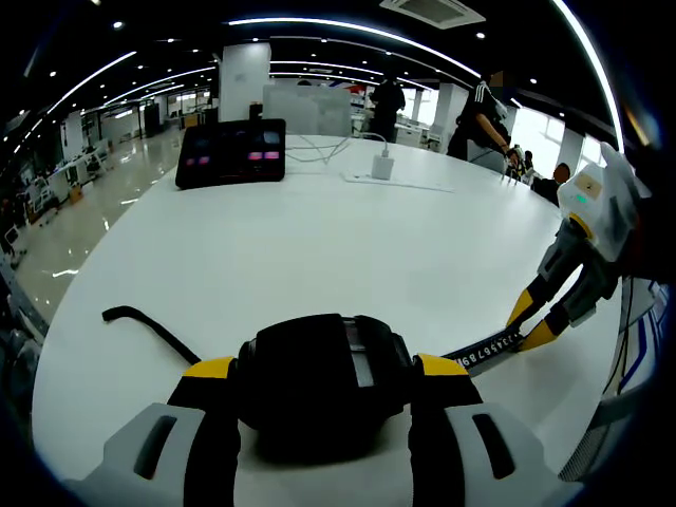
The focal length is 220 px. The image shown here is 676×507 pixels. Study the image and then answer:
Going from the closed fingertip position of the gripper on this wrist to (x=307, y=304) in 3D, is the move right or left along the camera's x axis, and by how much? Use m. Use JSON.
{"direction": "left", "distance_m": 0.026}

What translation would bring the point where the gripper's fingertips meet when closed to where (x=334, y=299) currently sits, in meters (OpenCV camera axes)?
(-0.002, -0.020, 0.092)

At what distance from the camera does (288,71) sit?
4633 mm

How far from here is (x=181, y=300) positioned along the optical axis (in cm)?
17.7

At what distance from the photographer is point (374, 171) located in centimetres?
47.1

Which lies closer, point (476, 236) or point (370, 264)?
point (370, 264)

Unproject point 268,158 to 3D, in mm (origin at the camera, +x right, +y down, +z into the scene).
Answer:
(-129, -200, 408)

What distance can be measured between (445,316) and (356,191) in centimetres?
29.6

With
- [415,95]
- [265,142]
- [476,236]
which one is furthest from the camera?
[415,95]

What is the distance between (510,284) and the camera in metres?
0.252

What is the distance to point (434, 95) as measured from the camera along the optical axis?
180.35 inches

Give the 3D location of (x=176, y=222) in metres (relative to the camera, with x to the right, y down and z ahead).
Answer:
(-0.238, -0.054, 0.278)

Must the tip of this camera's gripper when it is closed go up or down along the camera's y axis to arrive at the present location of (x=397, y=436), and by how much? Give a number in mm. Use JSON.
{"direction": "down", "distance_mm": 68}

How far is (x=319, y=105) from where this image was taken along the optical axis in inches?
35.71

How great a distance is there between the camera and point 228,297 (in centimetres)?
19.1

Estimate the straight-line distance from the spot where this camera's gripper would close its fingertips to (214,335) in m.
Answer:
0.110

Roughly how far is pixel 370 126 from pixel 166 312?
2899mm

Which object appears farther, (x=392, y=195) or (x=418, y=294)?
(x=392, y=195)

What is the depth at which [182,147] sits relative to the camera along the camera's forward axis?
35.9 cm

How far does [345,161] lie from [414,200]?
0.271 m

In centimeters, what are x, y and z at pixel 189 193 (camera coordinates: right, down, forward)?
(-27.7, -12.4, 35.7)

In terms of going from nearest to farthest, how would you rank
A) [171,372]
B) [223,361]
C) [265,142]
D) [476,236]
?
[223,361], [171,372], [476,236], [265,142]

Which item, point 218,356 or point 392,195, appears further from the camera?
point 392,195

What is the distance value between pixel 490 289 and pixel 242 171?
47.0 cm

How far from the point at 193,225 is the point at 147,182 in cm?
330.2

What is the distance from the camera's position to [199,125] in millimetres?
367

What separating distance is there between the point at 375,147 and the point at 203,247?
0.851 meters
